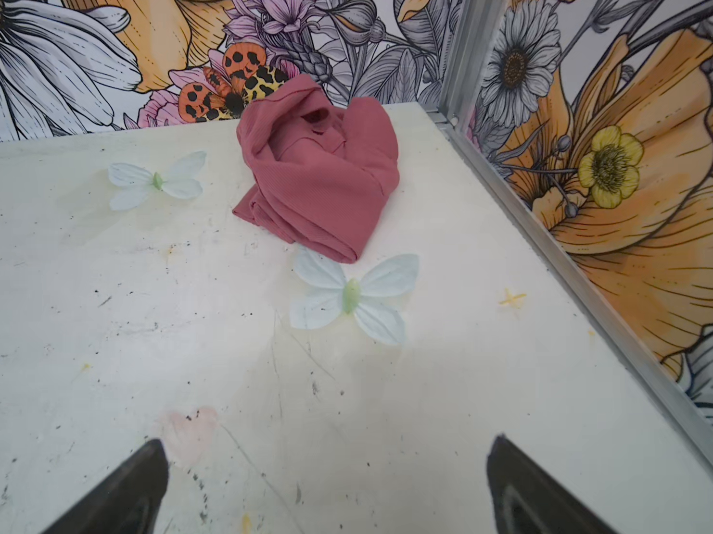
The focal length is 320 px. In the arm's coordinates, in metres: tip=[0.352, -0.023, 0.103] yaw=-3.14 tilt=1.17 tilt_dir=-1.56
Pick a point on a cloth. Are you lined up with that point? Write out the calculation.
Cloth: at (319, 177)
Where the gripper would land if lowered vertically: (325, 504)
Offset right in the image ~ -0.003 m
Offset up in the image ~ 0.182 m
Image right, in the arm's axes = (cos(yaw), sin(yaw)) = (cos(-3.14), sin(-3.14)) = (-1.000, -0.002)
Image up, in the arm's axes = (-sin(yaw), cos(yaw)) = (0.002, -1.000)
Move = offset right * image right + offset up * image up = -0.003 * (-1.000, -0.002) + 0.182 * (0.002, -1.000) = (0.003, -0.182) m
Goal = tip + move = (0.352, -0.023) + (0.003, -0.182) = (0.355, -0.205) m
Length of the move = sqrt(0.003**2 + (-0.182)**2) = 0.182 m
Lined up (within 0.02 m)? 0.182 >= 0.02, so no
